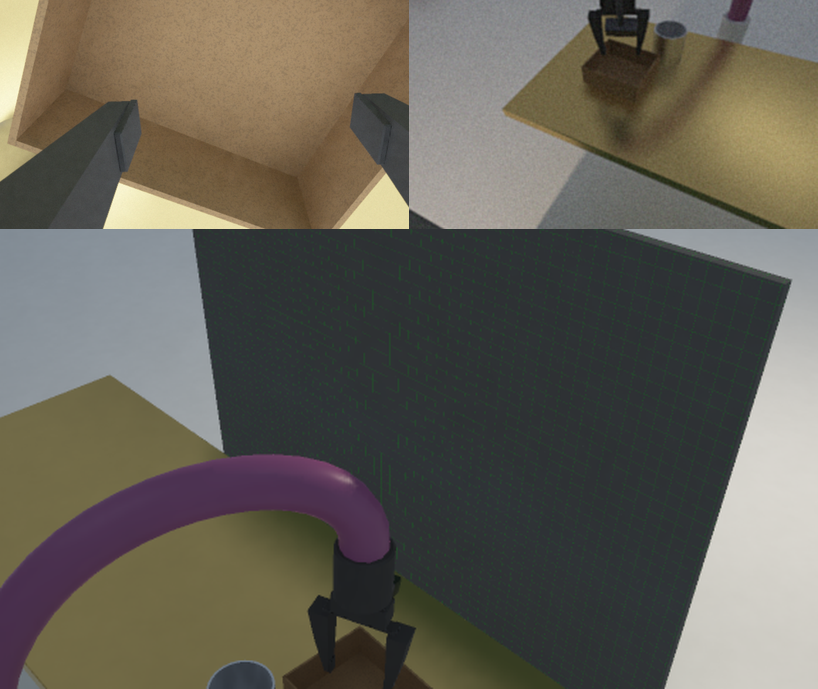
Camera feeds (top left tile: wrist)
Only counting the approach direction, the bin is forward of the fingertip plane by 6.8 cm.
